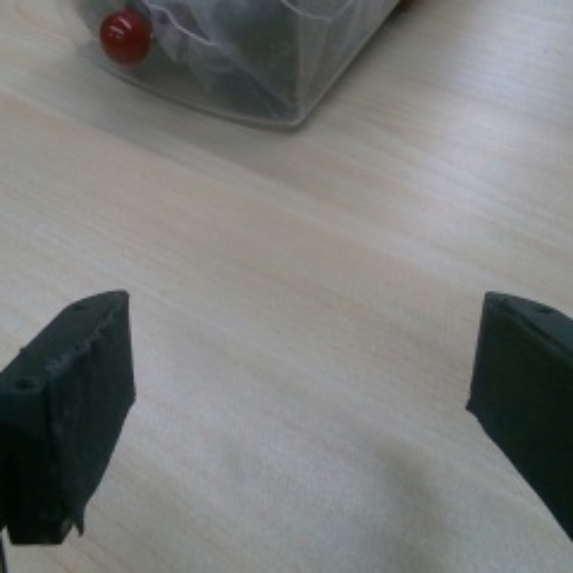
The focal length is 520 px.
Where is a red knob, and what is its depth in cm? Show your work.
Position in the image: (122, 27)
Edges: (101, 37), (149, 37)
Size in pixels = 149 − 101 = 48 px
True size ≈ 1.6 cm
Depth = focal length × true size ÷ size in pixels = 520 × 1.6 ÷ 48 = 17.3 cm
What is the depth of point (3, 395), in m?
0.06
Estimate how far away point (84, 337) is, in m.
0.08
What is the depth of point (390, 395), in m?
0.14
